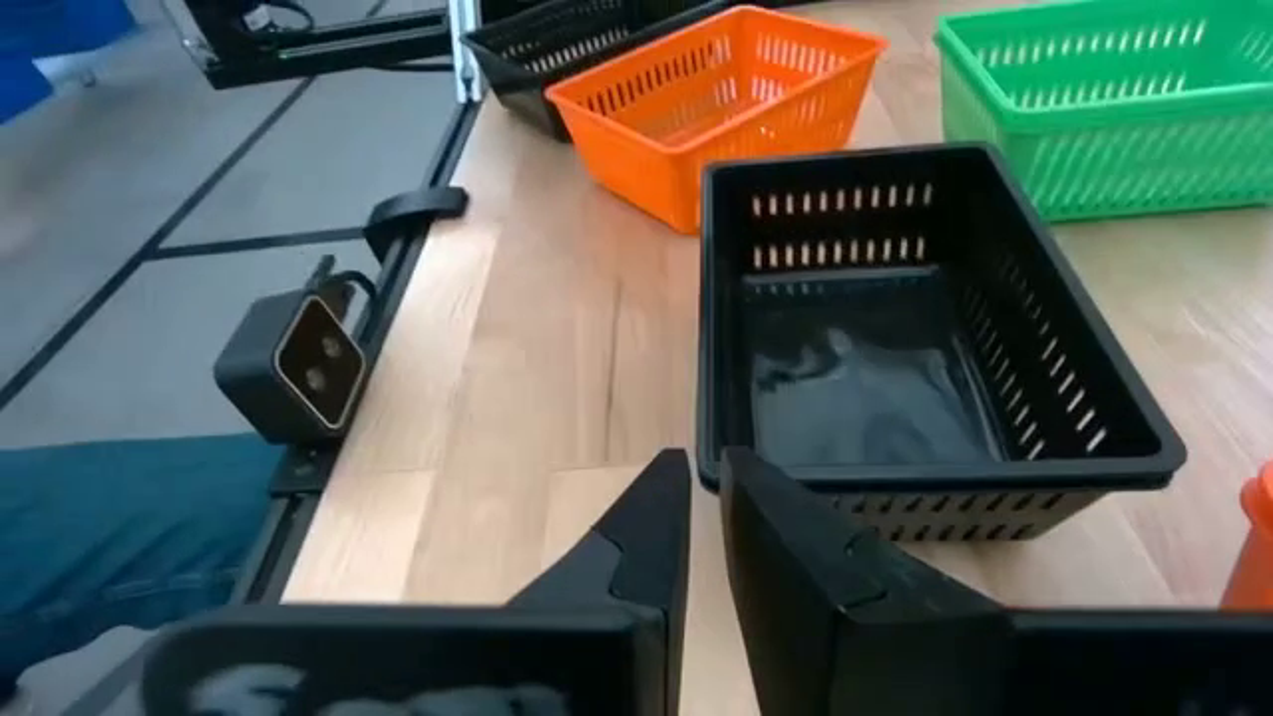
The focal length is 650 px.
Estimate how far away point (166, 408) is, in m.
1.542
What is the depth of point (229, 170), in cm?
244.7
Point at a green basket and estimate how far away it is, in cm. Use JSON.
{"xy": [1174, 70], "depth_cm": 32.9}
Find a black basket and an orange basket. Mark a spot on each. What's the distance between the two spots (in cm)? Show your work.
Black basket: pixel (917, 374), depth ≈ 24.2 cm
Orange basket: pixel (744, 88), depth ≈ 41.5 cm
Gap across the image ≈ 18.4 cm
Depth gap = 41.5 - 24.2 = 17.3 cm
Distance = √(gap across the image² + depth gap²) = √(18.4² + 17.3²) = 25.3 cm
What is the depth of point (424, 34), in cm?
57.1
